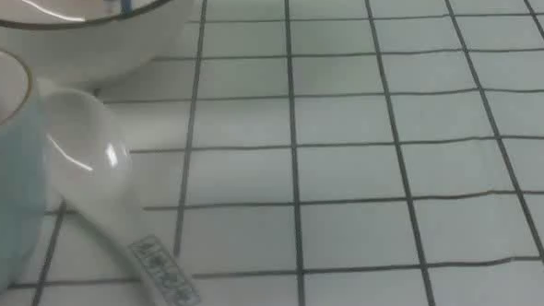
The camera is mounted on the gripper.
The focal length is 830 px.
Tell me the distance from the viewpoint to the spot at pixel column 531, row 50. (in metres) Maybe 0.439 metres.
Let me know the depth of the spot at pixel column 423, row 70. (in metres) The spot at pixel column 423, row 70 sits about 0.424 metres away.
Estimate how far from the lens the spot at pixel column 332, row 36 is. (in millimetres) The spot at pixel column 332, row 36 sits about 459 millimetres away.
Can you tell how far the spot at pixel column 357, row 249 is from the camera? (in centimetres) Estimated at 31.9 centimetres.
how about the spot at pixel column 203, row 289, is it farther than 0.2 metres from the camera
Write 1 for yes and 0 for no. 1
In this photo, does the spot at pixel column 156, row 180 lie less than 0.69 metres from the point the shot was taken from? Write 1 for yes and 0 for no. 1
